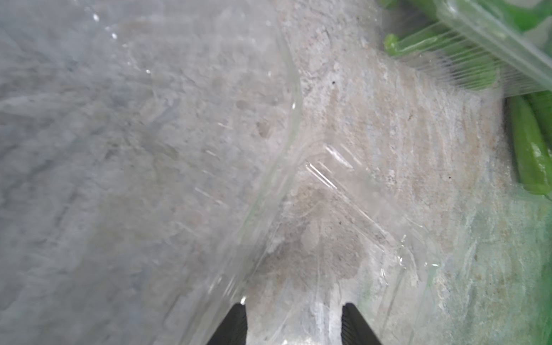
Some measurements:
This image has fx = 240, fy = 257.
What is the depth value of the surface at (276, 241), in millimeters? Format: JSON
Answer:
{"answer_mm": 117}
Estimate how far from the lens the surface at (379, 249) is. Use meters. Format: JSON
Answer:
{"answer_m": 0.143}
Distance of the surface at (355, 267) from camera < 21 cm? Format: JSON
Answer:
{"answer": true}
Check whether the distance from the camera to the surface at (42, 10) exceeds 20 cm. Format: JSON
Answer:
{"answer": false}
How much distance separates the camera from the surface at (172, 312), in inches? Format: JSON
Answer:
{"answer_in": 3.9}
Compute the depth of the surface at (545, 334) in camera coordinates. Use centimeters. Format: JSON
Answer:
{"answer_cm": 23.3}
